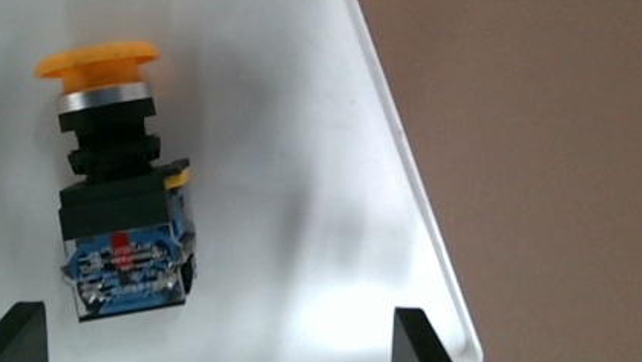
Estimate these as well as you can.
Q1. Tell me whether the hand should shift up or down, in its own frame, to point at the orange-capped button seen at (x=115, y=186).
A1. up

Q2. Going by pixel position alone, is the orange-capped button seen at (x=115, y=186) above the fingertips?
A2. yes

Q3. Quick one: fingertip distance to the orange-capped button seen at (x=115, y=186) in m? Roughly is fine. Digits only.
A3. 0.05

